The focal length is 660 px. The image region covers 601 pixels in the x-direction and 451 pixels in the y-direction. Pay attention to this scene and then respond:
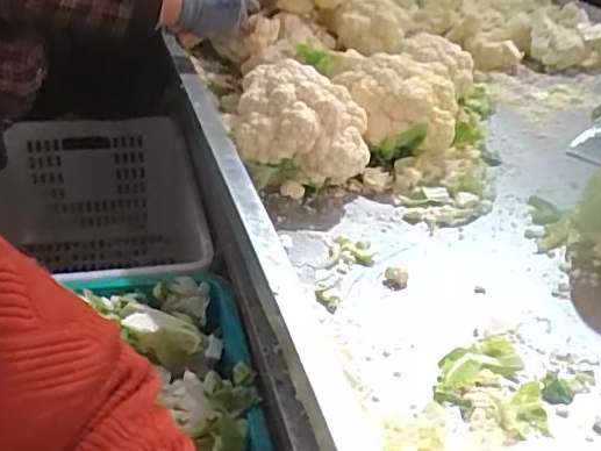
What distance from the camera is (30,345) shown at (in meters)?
0.26

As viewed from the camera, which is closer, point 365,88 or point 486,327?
point 486,327

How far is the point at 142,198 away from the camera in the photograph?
53.17 inches

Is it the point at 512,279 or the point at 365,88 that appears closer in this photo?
the point at 512,279

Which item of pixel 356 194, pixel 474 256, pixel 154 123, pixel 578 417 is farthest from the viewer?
pixel 154 123

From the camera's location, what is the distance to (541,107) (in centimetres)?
117.4

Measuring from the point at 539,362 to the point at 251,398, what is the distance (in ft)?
0.94

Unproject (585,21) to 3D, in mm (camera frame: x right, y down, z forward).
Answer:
(585, -419, 1375)

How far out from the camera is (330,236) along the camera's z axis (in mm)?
762

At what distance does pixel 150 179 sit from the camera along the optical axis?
1.32 m

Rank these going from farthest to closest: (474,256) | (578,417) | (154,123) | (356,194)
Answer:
(154,123), (356,194), (474,256), (578,417)

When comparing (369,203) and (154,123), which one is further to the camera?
(154,123)

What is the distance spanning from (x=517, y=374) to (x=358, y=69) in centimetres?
49.4

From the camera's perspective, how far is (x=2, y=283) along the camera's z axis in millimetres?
243

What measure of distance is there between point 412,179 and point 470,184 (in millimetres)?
87

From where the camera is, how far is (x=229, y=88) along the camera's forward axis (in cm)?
112.6

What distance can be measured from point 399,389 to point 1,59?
0.86 metres

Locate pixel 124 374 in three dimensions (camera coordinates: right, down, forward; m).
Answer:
(-0.084, 0.071, 0.316)

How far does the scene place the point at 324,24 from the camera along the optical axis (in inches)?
54.66

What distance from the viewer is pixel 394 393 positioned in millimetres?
562

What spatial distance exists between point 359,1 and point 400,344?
0.95 metres

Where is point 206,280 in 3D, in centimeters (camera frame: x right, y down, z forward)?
(-12.3, 7.2, 86.3)

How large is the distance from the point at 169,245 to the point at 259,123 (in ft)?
2.07
